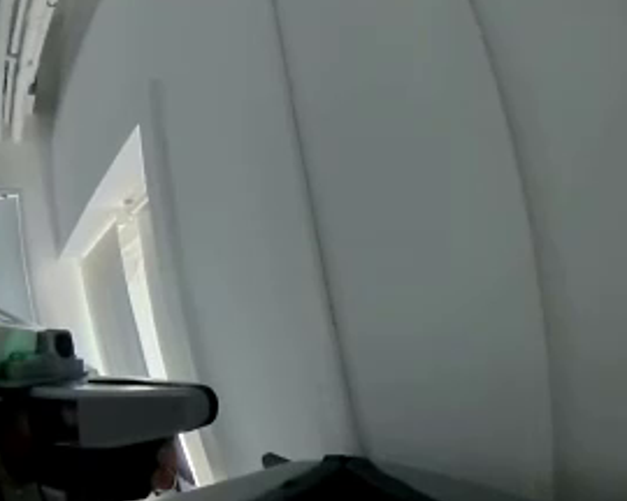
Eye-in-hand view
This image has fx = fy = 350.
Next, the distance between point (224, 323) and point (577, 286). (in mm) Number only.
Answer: 656
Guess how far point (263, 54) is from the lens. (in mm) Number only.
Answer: 585
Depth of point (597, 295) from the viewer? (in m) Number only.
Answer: 0.277
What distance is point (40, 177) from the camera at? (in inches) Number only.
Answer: 100.9
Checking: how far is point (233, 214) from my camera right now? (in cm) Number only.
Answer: 68.2
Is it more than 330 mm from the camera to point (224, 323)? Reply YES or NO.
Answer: YES.
